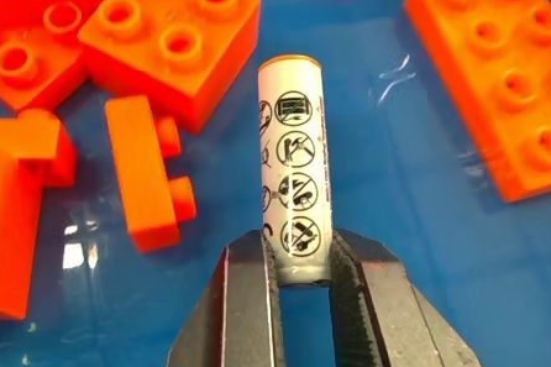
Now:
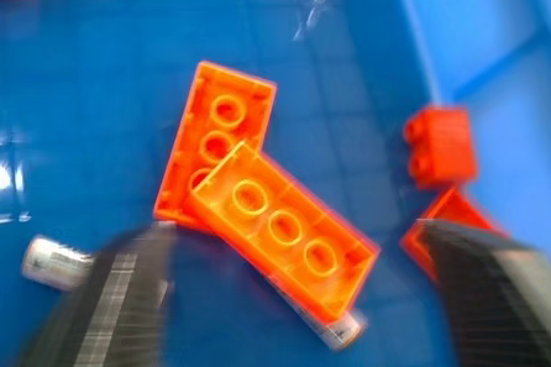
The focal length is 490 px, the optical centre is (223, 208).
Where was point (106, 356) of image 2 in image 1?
on the gripper
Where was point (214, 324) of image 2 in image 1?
out of view
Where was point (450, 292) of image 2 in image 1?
on the gripper
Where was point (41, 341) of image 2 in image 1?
on the gripper
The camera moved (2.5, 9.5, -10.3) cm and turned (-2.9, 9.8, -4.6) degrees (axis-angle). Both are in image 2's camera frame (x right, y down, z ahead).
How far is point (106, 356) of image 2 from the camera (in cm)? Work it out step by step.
Match in image 1: it moves with the camera, so can't triangulate
Estimated depth ≈ 6.5 cm
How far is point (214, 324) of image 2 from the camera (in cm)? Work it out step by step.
Match in image 1: out of view, so can't triangulate
Estimated depth ≈ 16.5 cm
